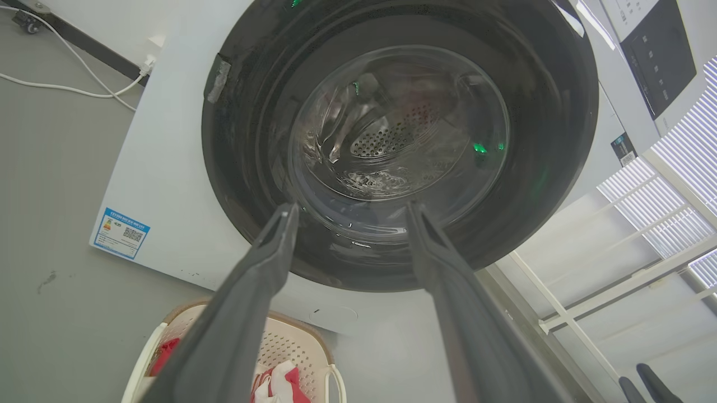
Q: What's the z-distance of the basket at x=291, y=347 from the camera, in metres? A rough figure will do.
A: Approximately 0.53m
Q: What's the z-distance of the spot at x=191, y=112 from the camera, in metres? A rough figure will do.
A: Approximately 0.33m
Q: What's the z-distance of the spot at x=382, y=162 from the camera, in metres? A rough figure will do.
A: Approximately 0.45m
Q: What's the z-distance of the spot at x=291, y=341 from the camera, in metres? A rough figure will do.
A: Approximately 0.52m
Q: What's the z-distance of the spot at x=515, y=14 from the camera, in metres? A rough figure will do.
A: Approximately 0.27m
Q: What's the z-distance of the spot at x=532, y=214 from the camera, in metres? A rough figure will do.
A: Approximately 0.42m
